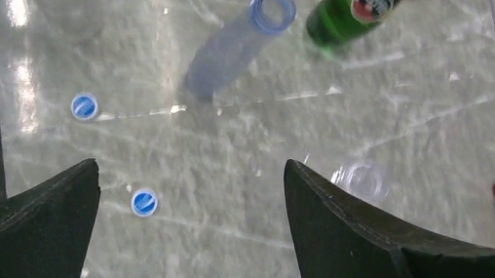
**Question:** Width across the blue bottle cap located at column 143, row 199, please.
**Answer:** roughly 3.1 centimetres

**Question:** So how far away from us is the dark green bottle in this picture?
**Answer:** roughly 41.3 centimetres

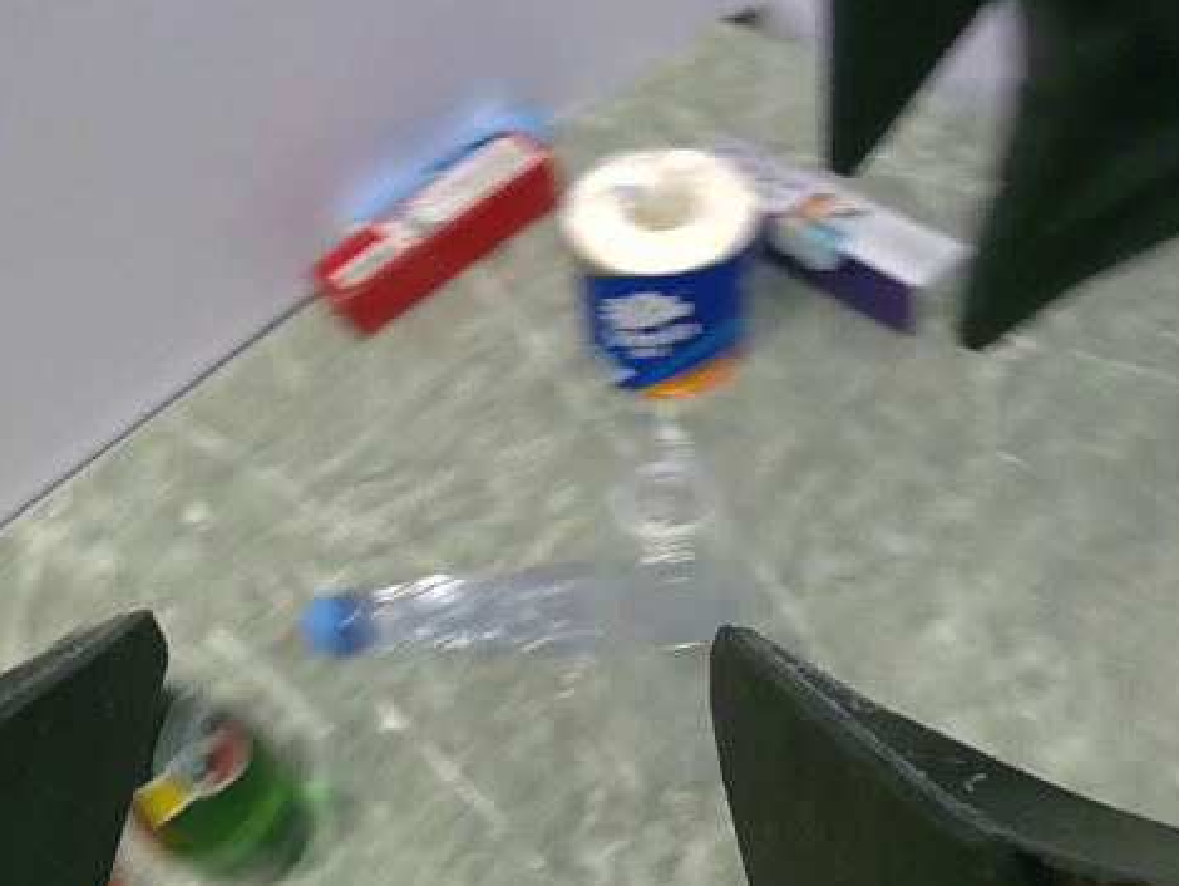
**Question:** Width across the red box located at column 400, row 257, please.
**Answer:** roughly 6.0 centimetres

**Question:** So how far away from us is the blue cap located at column 332, row 618 in this picture?
**Answer:** roughly 51.7 centimetres

